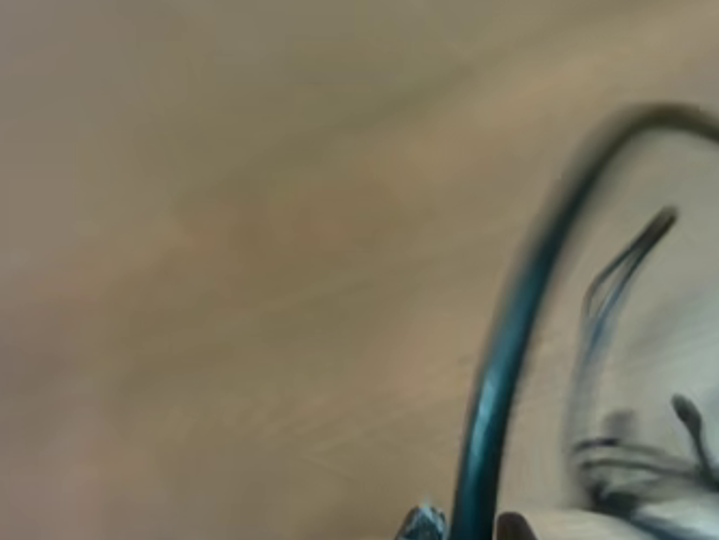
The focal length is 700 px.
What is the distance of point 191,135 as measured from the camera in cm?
70.7

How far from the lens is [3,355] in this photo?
94.0 centimetres

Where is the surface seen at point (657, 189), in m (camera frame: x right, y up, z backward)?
(0.215, 0.059, -0.481)

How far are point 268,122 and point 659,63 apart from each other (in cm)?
36.0

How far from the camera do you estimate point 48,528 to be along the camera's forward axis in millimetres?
786

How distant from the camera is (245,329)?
0.697 meters

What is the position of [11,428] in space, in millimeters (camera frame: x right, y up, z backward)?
(-392, -184, -880)

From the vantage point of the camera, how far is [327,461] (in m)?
0.591

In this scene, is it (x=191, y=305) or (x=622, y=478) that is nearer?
(x=622, y=478)

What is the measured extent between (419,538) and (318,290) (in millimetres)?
577

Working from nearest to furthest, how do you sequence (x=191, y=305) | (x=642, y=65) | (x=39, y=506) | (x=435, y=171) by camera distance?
1. (x=642, y=65)
2. (x=435, y=171)
3. (x=191, y=305)
4. (x=39, y=506)

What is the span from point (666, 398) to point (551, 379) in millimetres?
83

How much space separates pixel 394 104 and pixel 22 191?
40.2cm

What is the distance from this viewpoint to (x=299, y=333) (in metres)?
0.652

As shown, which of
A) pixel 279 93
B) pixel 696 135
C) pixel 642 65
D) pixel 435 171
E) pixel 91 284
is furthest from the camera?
pixel 91 284

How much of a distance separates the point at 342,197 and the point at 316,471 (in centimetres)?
24.9

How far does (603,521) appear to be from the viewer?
0.438 meters

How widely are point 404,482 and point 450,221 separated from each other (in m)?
0.214

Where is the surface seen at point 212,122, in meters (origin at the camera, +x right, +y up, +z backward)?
(-0.132, 0.137, -0.689)

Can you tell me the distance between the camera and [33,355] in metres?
0.901

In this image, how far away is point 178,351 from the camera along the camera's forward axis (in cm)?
74.6

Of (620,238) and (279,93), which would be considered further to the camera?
(279,93)

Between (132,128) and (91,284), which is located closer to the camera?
(132,128)
